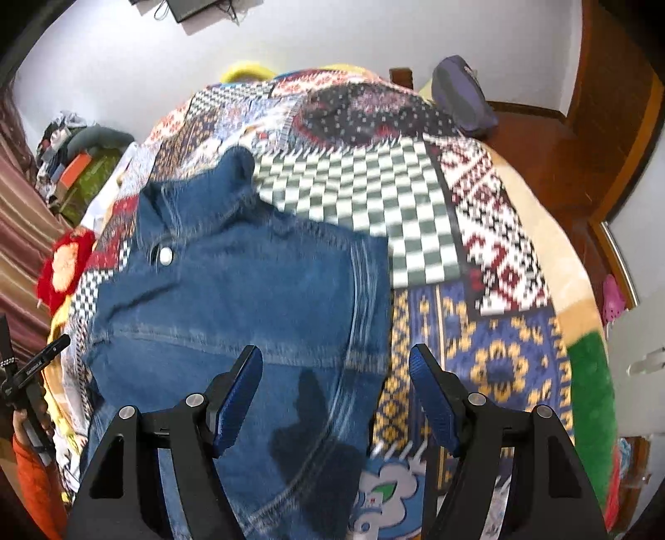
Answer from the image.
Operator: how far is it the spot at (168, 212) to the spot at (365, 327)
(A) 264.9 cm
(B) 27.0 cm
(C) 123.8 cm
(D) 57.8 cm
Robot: (B)
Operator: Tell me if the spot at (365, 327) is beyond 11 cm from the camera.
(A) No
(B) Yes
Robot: (B)
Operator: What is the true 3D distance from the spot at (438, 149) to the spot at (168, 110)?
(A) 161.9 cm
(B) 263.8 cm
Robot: (A)
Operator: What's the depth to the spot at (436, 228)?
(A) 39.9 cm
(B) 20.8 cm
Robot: (B)
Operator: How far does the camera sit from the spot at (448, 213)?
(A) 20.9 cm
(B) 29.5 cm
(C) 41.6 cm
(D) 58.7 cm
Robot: (A)
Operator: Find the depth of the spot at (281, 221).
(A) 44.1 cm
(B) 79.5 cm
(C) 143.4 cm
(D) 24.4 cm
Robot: (D)
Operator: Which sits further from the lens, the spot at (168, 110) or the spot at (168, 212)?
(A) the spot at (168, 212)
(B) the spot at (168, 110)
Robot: (B)
